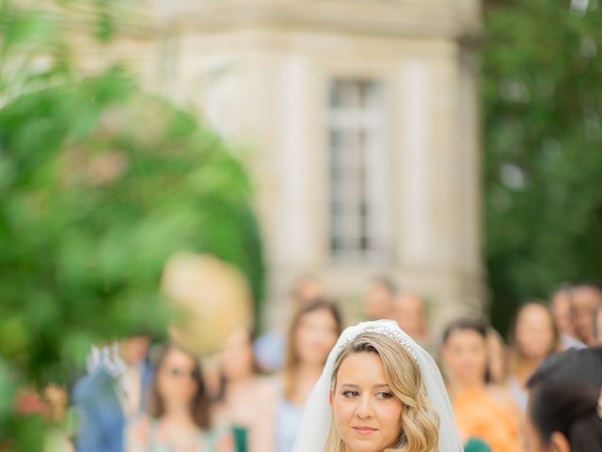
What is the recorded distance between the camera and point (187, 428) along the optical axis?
40.8ft

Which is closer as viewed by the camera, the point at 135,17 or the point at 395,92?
the point at 135,17

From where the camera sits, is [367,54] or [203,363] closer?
[203,363]

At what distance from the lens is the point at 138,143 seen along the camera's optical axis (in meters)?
6.46

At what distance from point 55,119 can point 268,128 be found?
2545 centimetres

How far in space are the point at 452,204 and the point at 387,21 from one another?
282cm

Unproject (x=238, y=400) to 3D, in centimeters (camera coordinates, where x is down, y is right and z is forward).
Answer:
(95, -34, 1276)

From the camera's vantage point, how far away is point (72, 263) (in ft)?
18.8

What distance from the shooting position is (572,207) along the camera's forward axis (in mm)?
37214

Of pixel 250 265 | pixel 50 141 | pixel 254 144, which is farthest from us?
pixel 250 265

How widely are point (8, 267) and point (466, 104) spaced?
93.8ft

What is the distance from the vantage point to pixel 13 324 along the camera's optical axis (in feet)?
18.8

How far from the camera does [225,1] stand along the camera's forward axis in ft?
105

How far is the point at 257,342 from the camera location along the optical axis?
709 inches

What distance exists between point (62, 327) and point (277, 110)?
2606 centimetres

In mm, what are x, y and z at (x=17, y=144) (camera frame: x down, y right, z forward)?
(-213, -742, 6122)

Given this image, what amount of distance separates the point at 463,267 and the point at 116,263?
28.0 m

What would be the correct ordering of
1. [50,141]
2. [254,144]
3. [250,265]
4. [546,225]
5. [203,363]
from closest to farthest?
1. [50,141]
2. [254,144]
3. [203,363]
4. [250,265]
5. [546,225]

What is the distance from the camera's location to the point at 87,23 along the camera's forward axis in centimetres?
677

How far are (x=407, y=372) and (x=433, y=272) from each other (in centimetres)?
2630

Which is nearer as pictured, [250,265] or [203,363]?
[203,363]

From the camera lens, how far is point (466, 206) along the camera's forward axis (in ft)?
112

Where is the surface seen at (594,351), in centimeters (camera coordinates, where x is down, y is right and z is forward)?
(38, 88, 702)
